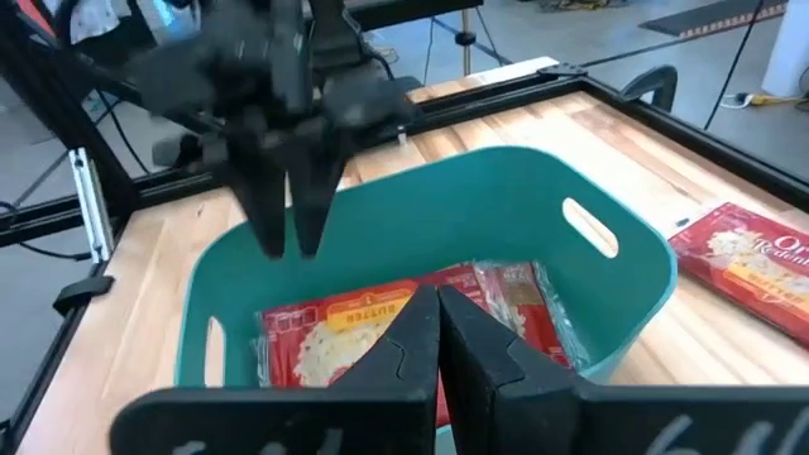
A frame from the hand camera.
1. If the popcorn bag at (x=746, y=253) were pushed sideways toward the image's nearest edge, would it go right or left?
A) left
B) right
B) right
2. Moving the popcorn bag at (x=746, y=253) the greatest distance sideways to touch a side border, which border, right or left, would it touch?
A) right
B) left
B) left
